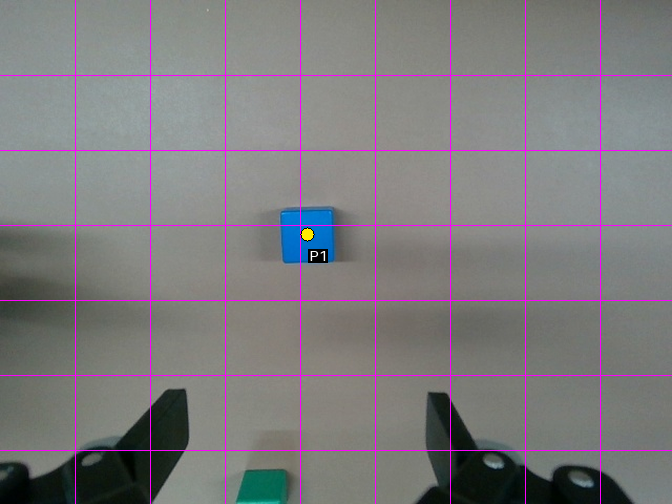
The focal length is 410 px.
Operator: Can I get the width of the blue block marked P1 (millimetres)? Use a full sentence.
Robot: The breadth of the blue block marked P1 is about 51mm.
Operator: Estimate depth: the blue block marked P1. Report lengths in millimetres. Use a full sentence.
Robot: Relative to the camera, the blue block marked P1 sits at a depth of 382mm.
